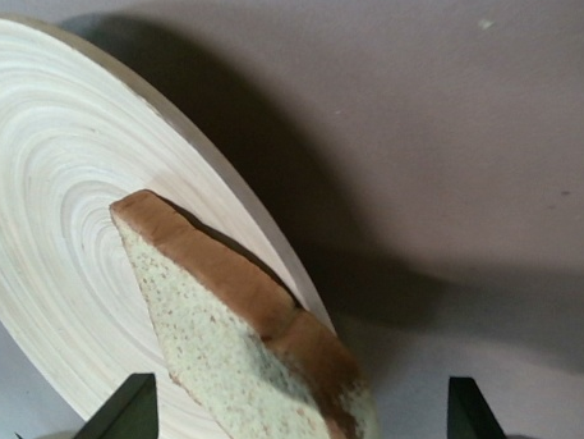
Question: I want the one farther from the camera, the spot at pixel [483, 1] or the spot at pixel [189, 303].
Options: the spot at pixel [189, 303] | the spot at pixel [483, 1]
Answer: the spot at pixel [189, 303]

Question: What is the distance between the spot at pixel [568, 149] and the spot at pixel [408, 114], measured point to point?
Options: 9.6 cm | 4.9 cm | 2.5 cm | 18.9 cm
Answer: 4.9 cm

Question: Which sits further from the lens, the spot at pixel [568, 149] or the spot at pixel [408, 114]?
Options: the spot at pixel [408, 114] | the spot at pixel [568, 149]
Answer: the spot at pixel [408, 114]

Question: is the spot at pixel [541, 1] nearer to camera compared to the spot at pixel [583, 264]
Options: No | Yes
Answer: Yes

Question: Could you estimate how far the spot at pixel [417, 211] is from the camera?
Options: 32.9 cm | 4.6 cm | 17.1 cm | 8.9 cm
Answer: 17.1 cm

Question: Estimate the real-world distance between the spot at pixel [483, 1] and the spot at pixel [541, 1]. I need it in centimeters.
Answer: 1.5 cm

